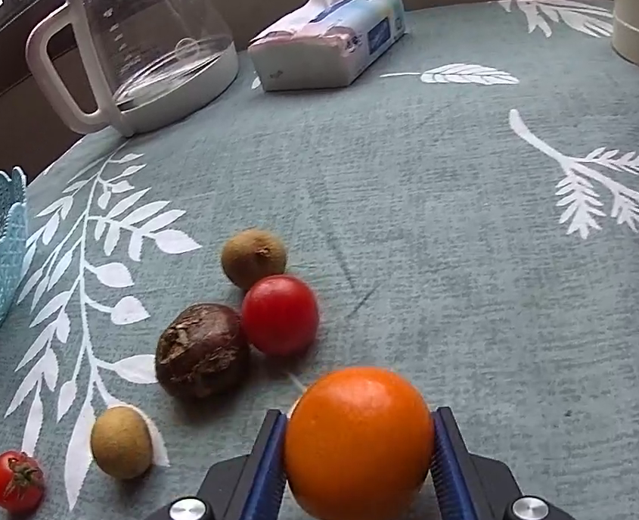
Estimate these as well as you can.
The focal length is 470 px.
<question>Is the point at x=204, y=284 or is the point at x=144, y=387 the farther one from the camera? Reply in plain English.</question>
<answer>That would be the point at x=204, y=284.</answer>
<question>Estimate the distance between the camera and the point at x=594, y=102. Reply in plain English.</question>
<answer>Looks like 235 millimetres.</answer>
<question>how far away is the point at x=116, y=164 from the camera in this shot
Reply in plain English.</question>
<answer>I'd say 386 millimetres.</answer>
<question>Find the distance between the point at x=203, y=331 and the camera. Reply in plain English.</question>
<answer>Estimated at 168 millimetres.</answer>
